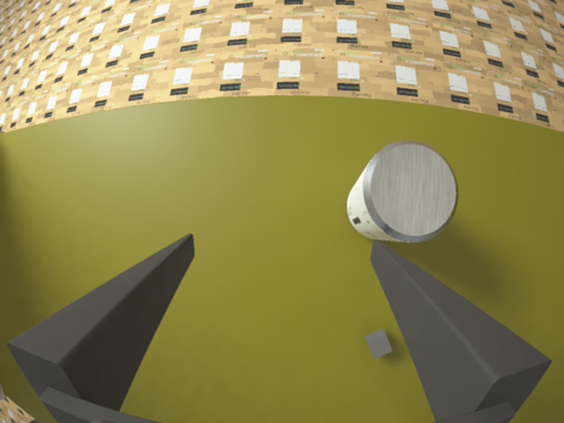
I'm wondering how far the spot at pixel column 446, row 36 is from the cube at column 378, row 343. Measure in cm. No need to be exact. 124 centimeters
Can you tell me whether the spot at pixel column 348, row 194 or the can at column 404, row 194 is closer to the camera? the can at column 404, row 194
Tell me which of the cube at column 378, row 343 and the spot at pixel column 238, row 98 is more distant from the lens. the spot at pixel column 238, row 98
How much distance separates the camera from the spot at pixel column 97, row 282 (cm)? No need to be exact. 33 centimeters
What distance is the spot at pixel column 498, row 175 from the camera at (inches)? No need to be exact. 11 inches
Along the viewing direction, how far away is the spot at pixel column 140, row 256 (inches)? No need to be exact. 13 inches
